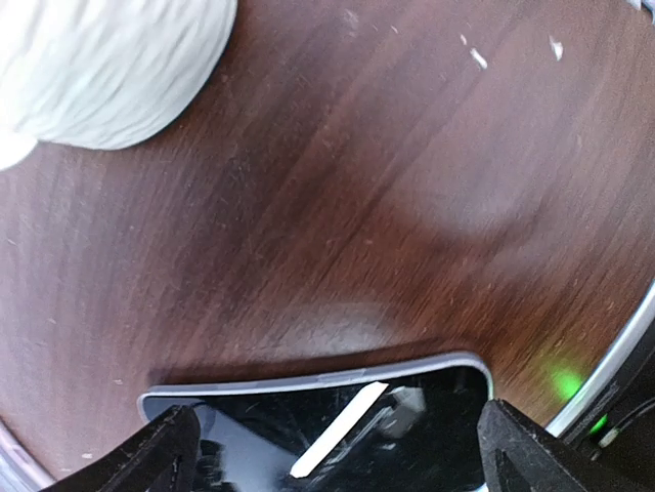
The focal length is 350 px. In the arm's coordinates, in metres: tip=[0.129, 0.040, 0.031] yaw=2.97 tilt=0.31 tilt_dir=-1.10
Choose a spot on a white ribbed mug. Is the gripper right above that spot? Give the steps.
White ribbed mug: at (98, 74)
Going straight down, the gripper lands at: (349, 392)
Offset right in the picture ≈ -0.059 m
Offset up in the picture ≈ 0.102 m
Picture right, in the arm's axes = (cos(yaw), sin(yaw)) = (cos(2.97), sin(2.97)) = (-0.985, 0.171)
Picture up, in the arm's axes = (-sin(yaw), cos(yaw)) = (-0.171, -0.985)
Move = offset right × picture right + offset up × picture up = -0.059 × (-0.985, 0.171) + 0.102 × (-0.171, -0.985) = (0.041, -0.111) m
Target = tip + move = (0.129, 0.040) + (0.041, -0.111) = (0.170, -0.071) m
Distance to move = √(0.041² + (-0.111)²) = 0.118 m
Lined up (within 0.02 m)? 0.118 ≥ 0.02, so no
